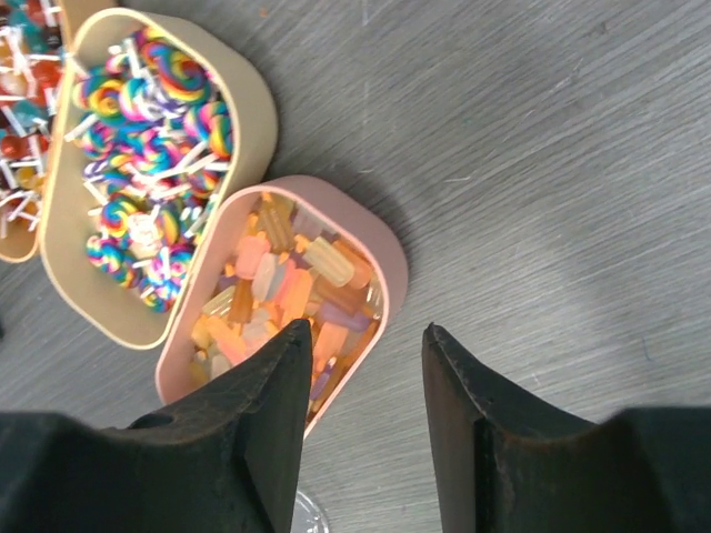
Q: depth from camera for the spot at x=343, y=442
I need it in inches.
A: 12.8 inches
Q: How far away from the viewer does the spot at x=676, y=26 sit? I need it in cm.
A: 17.9 centimetres
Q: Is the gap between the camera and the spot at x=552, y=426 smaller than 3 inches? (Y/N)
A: Y
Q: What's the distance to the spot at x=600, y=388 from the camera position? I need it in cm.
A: 24.2 centimetres
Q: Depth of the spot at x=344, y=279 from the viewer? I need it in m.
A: 0.250 metres
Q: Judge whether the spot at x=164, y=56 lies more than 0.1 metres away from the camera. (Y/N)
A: Y
